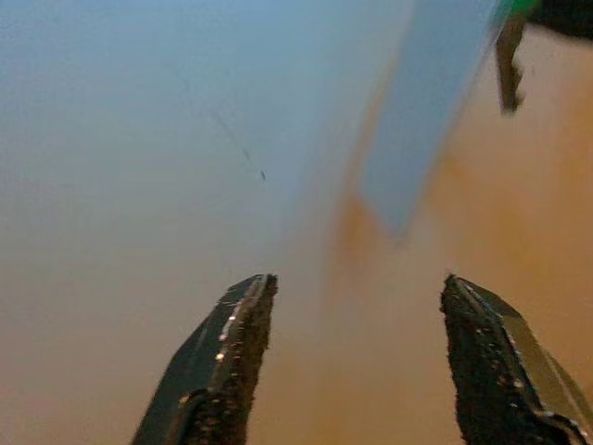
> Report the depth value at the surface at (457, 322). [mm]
97 millimeters.
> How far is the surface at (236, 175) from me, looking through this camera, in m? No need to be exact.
About 0.22 meters.
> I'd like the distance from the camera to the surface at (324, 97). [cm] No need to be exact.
Looks like 22 centimeters.
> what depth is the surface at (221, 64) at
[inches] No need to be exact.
About 8 inches.
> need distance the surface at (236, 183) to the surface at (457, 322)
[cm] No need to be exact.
Roughly 15 centimeters.
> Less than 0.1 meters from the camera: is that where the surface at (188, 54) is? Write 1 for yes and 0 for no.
0
